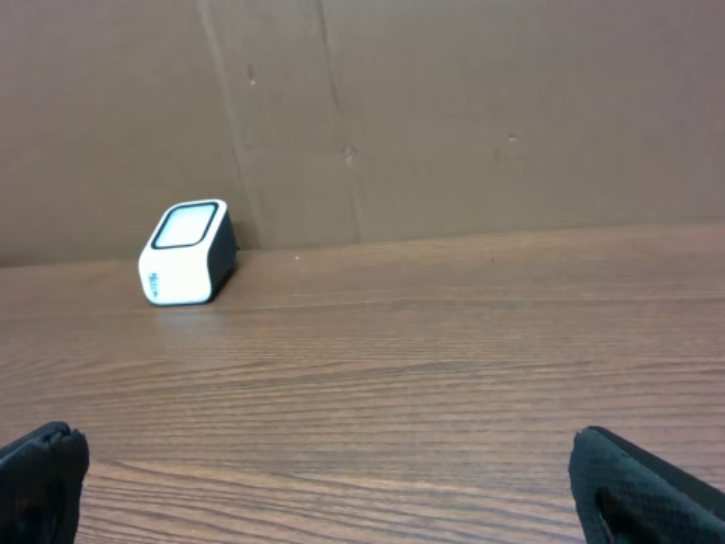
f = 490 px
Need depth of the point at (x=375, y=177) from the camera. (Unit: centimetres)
61.2 cm
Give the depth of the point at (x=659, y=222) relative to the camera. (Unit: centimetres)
56.9 cm
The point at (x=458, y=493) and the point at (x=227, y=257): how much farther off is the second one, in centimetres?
31.3 cm
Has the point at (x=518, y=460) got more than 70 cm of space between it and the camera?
no
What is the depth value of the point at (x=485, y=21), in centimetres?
50.8 cm
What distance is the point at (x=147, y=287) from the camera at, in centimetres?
56.1 cm
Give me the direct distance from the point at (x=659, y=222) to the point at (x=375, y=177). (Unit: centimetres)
32.9 cm
